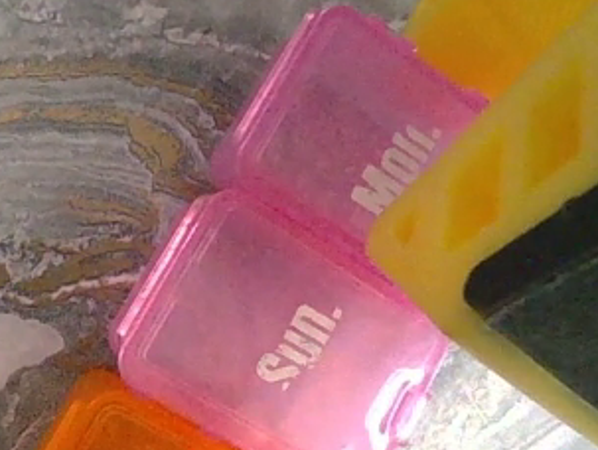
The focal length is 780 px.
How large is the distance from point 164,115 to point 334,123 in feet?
0.10

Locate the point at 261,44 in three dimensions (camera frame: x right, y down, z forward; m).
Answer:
(-0.006, -0.029, 0.123)

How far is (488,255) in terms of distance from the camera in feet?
0.22

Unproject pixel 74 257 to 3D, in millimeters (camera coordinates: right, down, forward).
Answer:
(-33, 5, 112)

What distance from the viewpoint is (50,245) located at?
4.37 inches

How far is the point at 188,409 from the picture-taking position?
0.309 ft

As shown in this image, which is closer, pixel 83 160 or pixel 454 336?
pixel 454 336

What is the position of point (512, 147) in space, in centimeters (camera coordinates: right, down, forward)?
(1.9, -0.7, 7.1)

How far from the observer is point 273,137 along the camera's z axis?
0.10 metres

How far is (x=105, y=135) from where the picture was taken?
11.4cm

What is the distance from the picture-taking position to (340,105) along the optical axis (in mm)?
103

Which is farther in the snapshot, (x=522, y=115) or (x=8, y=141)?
(x=8, y=141)

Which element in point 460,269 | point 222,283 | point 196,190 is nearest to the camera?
point 460,269

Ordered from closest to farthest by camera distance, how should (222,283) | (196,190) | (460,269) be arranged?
(460,269) < (222,283) < (196,190)

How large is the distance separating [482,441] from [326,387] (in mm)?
46

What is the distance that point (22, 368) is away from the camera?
10.9 centimetres

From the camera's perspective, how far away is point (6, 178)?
4.30 inches

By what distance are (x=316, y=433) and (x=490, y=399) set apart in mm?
47

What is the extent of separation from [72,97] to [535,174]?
7.2 cm

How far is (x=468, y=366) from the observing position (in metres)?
0.13

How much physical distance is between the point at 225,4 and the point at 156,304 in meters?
0.05

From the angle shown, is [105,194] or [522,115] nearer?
[522,115]

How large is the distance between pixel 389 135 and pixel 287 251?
0.069 feet
